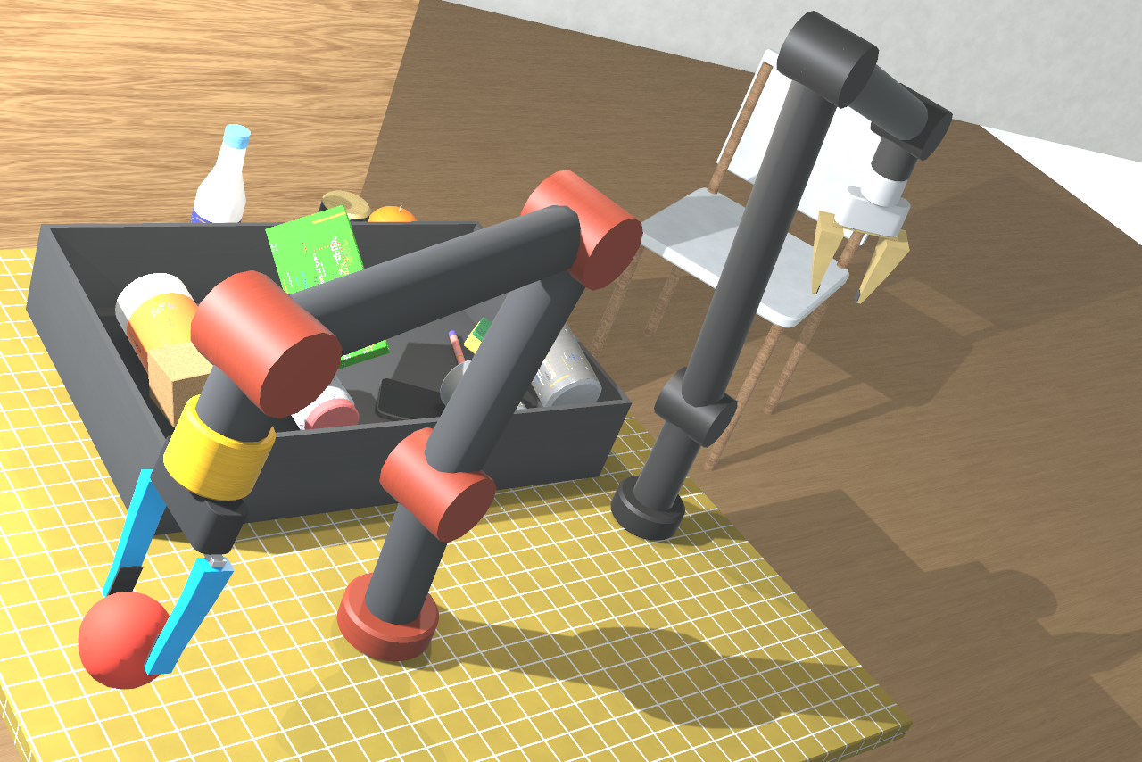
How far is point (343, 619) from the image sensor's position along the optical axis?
1582 millimetres

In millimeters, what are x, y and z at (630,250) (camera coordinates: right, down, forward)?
(54, -119, 1421)

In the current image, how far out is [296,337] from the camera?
1.124 metres

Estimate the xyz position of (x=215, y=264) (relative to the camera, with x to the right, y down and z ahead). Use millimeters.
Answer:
(-443, -145, 1944)

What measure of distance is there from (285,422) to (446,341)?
0.326 m

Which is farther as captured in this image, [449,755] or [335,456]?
[335,456]

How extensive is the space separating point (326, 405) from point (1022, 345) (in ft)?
11.749

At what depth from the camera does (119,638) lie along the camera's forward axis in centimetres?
124.0

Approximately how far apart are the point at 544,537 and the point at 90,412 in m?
0.531

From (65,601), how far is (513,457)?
0.557 metres

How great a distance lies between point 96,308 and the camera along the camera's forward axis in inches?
74.40

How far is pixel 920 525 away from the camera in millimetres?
3872

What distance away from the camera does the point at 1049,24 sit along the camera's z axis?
6.331 m

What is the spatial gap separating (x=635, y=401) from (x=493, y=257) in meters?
2.606

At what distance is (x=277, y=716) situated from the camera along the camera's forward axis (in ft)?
4.841

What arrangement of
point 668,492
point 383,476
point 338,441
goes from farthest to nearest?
point 668,492 > point 338,441 > point 383,476

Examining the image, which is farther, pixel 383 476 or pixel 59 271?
pixel 59 271

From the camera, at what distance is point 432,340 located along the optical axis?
2084mm

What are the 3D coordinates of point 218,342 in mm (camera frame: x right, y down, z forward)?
(-258, -28, 1142)

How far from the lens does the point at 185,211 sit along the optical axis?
7.925 feet

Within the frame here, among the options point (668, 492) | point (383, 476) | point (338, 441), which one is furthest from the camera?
point (668, 492)

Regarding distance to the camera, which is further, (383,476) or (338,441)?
(338,441)

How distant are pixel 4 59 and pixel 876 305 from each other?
3.215 metres
